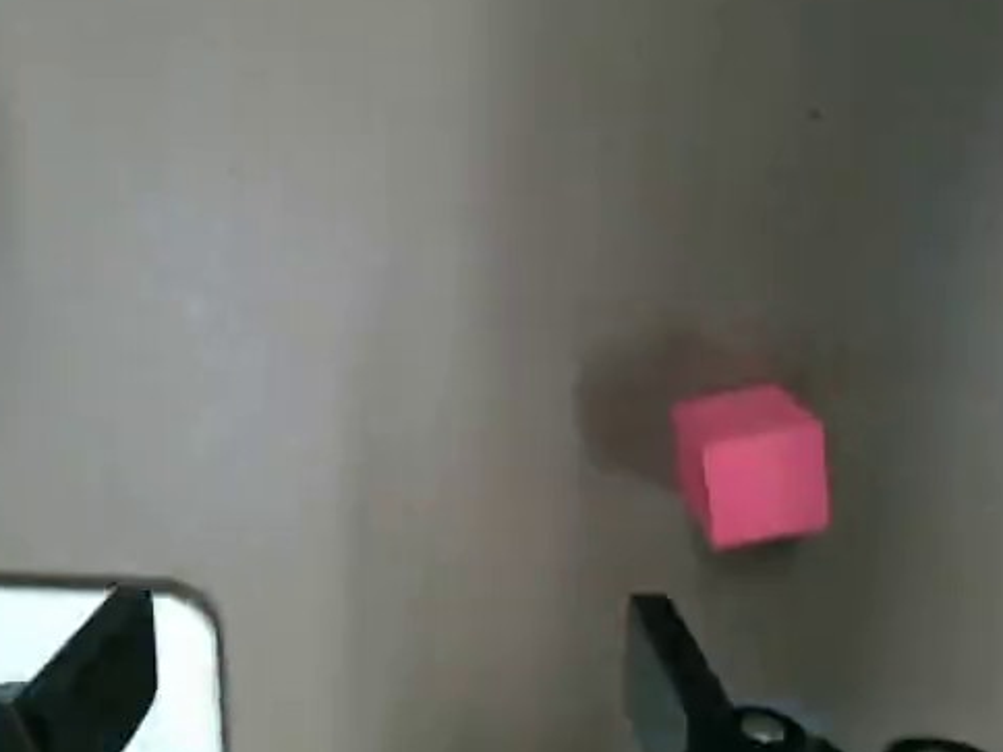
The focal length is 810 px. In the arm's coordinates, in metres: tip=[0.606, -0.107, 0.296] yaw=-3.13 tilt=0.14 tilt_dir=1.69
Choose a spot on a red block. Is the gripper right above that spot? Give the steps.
Red block: pixel (751, 448)
Going straight down, the gripper lands at: (423, 293)
Gap right in the image ≈ 0.165 m
Gap up in the image ≈ -0.070 m
Image right, in the arm's axes = (cos(yaw), sin(yaw)) = (cos(-3.13), sin(-3.13)) = (-1.000, -0.012)
Image up, in the arm's axes = (-sin(yaw), cos(yaw)) = (0.012, -1.000)
Move = gap right · image right + gap up · image up = 0.165 · (-1.000, -0.012) + (-0.070) · (0.012, -1.000) = (-0.166, 0.068) m
Goal = tip + move = (0.606, -0.107) + (-0.166, 0.068) = (0.440, -0.039) m
Distance to move = √((-0.166)² + 0.068²) = 0.179 m
Lined up (within 0.02 m)? 0.179 ≥ 0.02, so no
